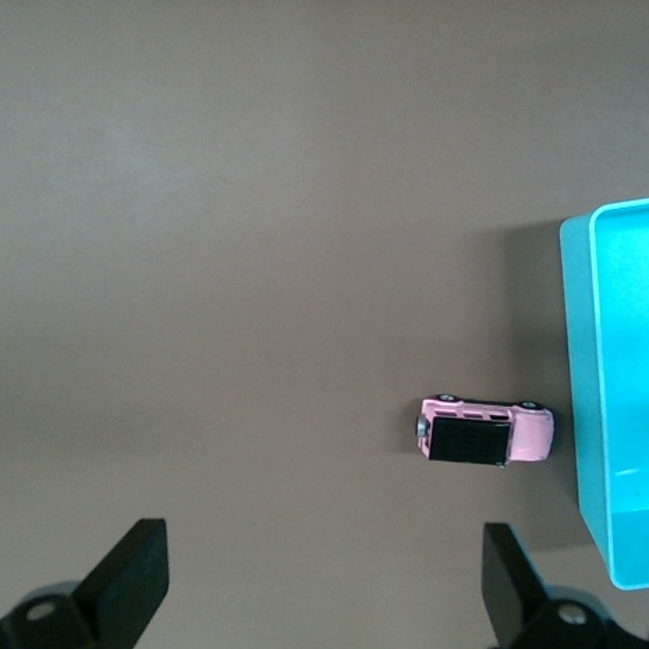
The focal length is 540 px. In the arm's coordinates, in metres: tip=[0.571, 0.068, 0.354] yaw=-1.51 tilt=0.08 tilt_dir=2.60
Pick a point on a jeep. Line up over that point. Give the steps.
Jeep: pixel (486, 433)
Where the gripper would land: (366, 332)
Gap right in the image ~ 0.109 m
Gap up in the image ~ -0.087 m
Image right, in the arm's axes = (cos(yaw), sin(yaw)) = (cos(-1.51), sin(-1.51)) = (0.061, -0.998)
Image up, in the arm's axes = (-sin(yaw), cos(yaw)) = (0.998, 0.061)
Move = gap right * image right + gap up * image up = 0.109 * (0.061, -0.998) + (-0.087) * (0.998, 0.061) = (-0.080, -0.114) m
Goal = tip + move = (0.571, 0.068) + (-0.080, -0.114) = (0.491, -0.046) m
Length of the move = sqrt((-0.080)**2 + (-0.114)**2) = 0.139 m
Lined up to begin with (within 0.02 m)? 0.139 >= 0.02, so no
